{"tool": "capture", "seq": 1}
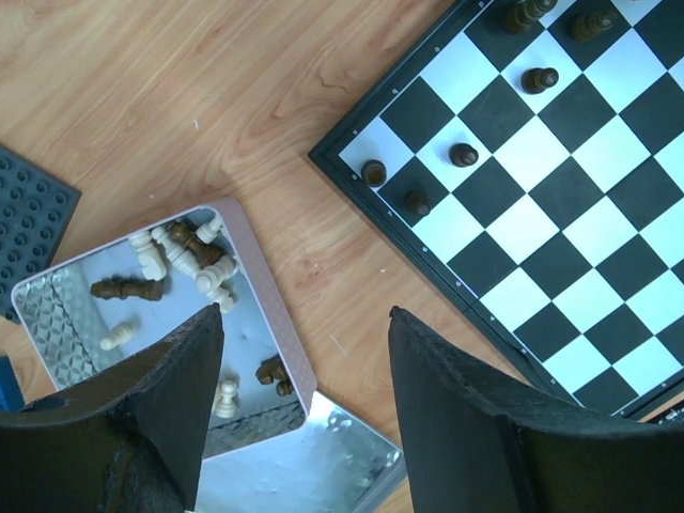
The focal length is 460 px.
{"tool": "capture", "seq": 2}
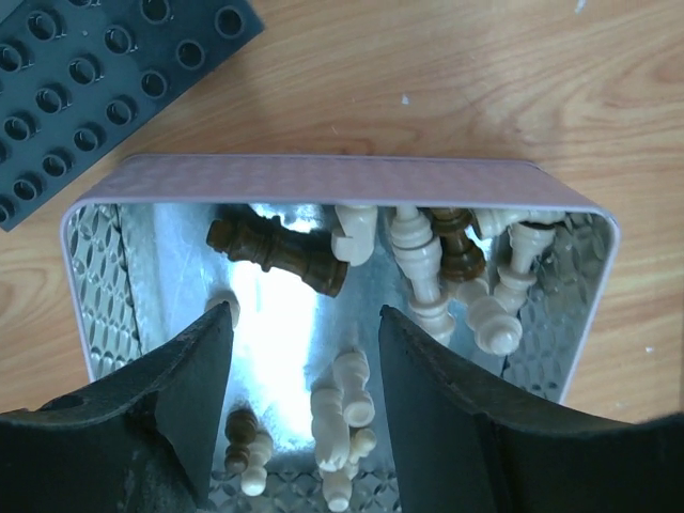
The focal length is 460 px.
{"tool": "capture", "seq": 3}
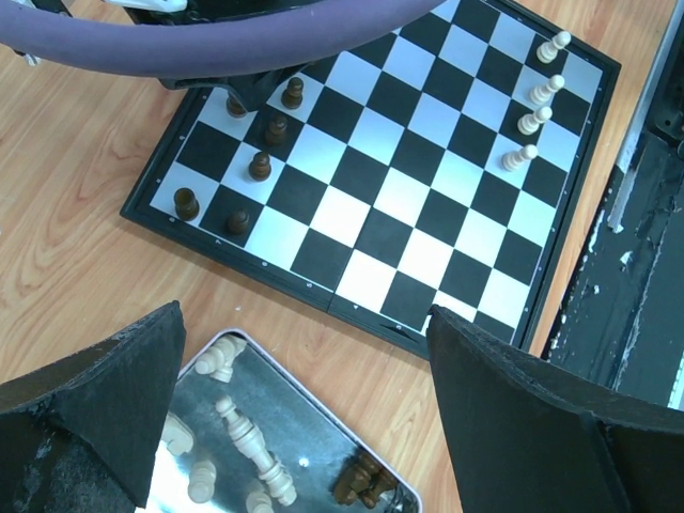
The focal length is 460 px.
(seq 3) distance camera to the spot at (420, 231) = 358mm.
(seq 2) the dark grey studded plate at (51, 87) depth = 145mm.
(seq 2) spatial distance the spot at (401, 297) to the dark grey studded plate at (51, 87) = 154mm.
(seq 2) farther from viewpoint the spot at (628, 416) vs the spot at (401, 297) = The spot at (628, 416).
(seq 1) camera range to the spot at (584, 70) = 297mm.
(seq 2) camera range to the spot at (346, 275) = 200mm.
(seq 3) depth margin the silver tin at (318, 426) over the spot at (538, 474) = 246mm.
